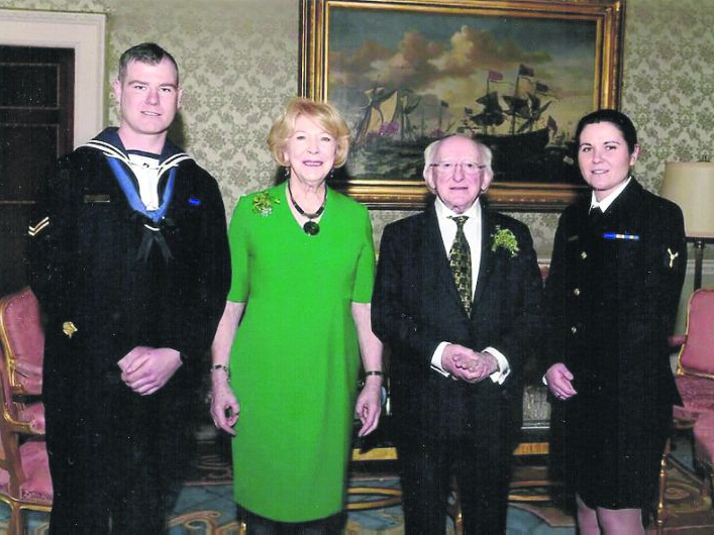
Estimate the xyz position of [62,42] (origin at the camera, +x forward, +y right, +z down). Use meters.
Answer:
(4.65, -1.72, -1.31)

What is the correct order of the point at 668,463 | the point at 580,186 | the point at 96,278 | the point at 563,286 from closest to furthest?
the point at 96,278
the point at 563,286
the point at 668,463
the point at 580,186

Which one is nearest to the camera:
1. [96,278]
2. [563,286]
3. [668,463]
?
[96,278]

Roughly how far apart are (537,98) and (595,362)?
3111mm

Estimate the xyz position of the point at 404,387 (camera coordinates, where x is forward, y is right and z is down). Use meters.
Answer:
(2.49, 0.15, 0.37)

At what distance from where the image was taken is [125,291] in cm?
221

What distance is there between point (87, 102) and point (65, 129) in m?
0.25

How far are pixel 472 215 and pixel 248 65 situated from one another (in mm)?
2815

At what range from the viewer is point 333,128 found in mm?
2447

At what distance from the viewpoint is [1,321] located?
10.7ft

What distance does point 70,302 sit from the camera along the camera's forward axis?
7.22 feet

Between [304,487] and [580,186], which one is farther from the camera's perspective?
[580,186]

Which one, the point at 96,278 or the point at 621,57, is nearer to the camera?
the point at 96,278

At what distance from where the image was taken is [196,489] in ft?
13.3

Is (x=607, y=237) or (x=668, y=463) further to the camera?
(x=668, y=463)

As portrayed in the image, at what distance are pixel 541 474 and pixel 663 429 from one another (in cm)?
171

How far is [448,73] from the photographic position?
16.8 feet

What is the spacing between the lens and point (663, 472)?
11.6 ft

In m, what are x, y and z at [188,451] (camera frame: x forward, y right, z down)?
(4.61, -0.98, 1.07)

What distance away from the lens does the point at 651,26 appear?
17.5 feet

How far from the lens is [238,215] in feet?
8.17

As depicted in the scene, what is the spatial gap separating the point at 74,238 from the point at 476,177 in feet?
3.92

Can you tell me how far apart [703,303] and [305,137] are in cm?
263
